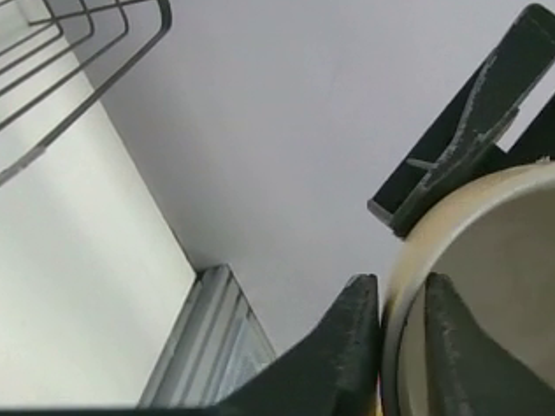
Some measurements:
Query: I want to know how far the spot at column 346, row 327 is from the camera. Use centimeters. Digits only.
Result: 10.8
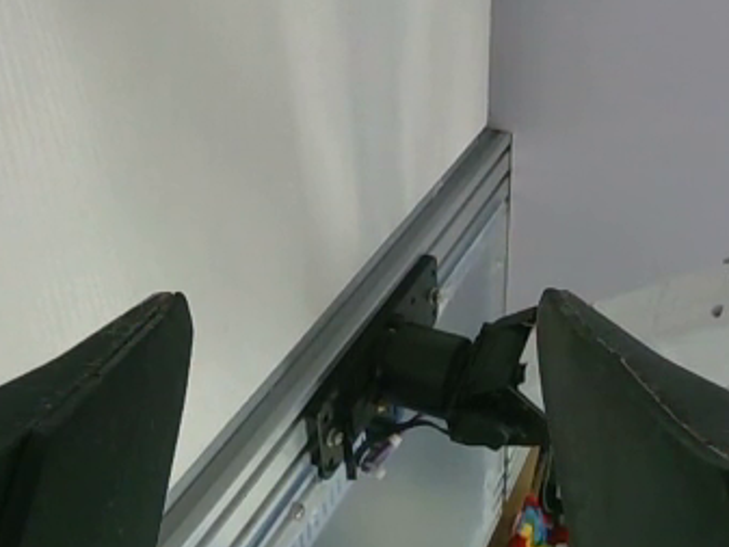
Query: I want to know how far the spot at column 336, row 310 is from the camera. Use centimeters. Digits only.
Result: 57.8
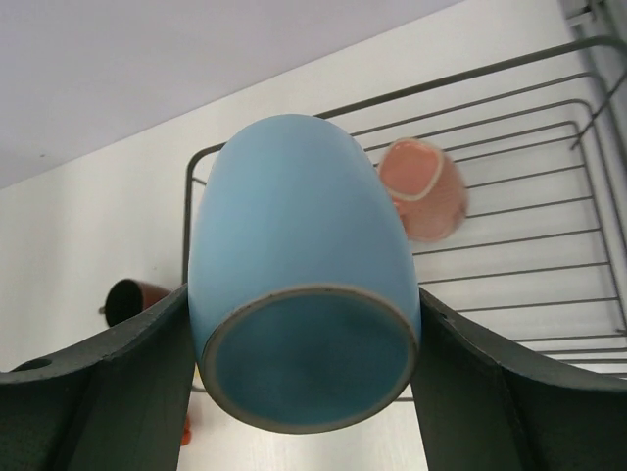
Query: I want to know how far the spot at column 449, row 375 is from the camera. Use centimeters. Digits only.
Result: 9.7
